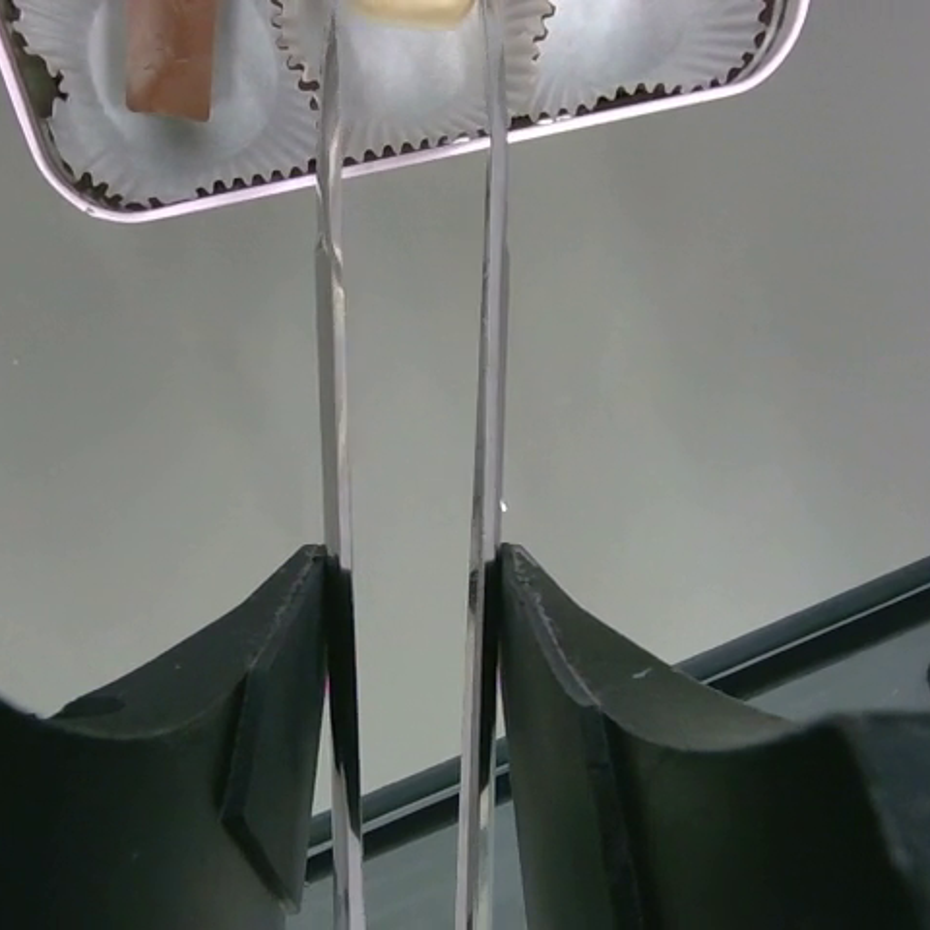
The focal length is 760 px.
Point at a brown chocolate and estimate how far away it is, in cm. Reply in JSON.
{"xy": [171, 33], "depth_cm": 18.1}
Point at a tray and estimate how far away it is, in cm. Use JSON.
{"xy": [33, 92], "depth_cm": 16.5}
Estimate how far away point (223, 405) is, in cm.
24.8
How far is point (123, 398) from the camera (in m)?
0.241
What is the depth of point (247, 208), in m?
0.223
